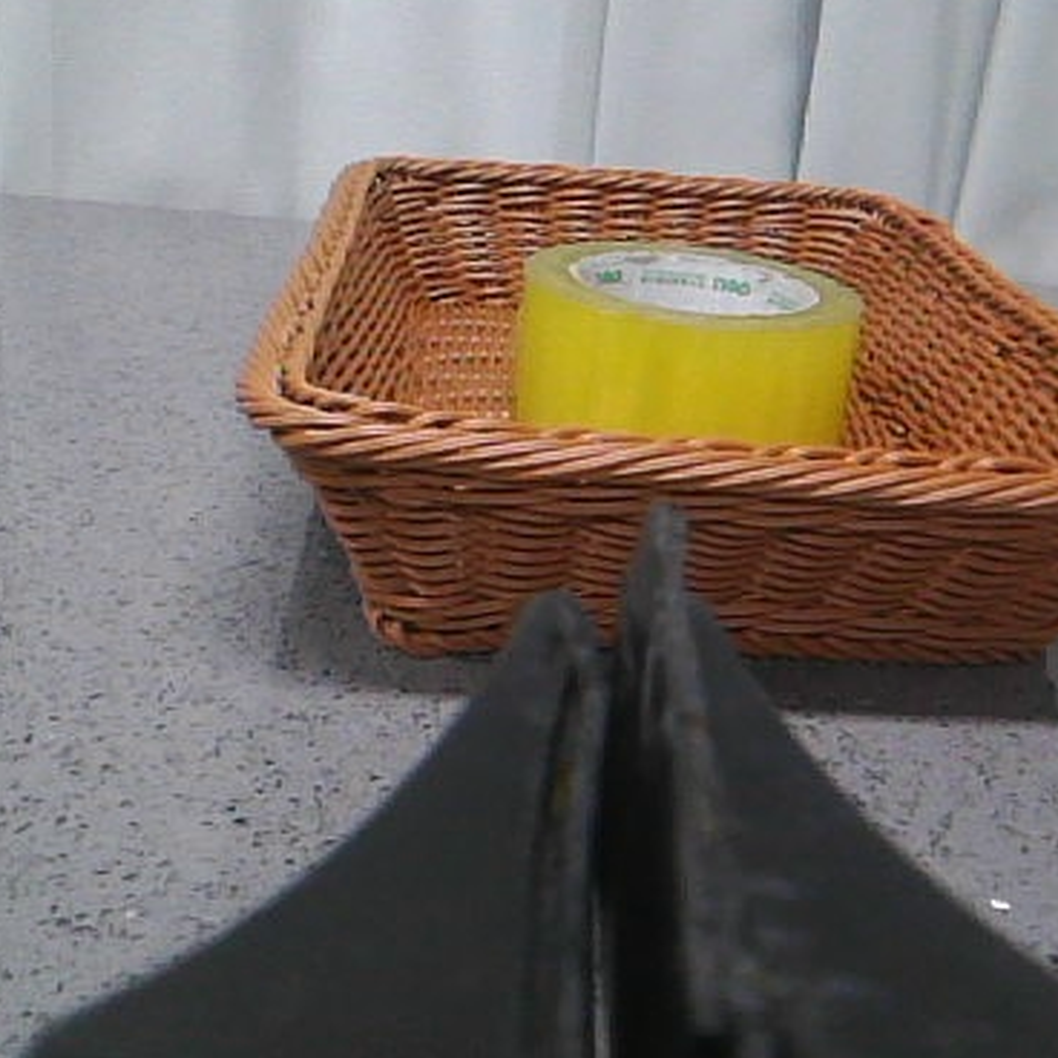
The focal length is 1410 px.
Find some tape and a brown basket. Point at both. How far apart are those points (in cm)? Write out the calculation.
Tape: at (674, 340), depth: about 40.8 cm
Brown basket: at (1019, 470), depth: about 31.1 cm
Offset in the image plane: about 7.9 cm
Depth offset = 40.8 - 31.1 = 9.7 cm
Straight-line distance = sqrt(offset in the image plane^2 + depth offset^2) = sqrt(7.9^2 + 9.7^2) = 12.5 cm
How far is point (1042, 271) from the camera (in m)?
0.826
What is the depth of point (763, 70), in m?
0.763
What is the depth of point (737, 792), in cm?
8.0
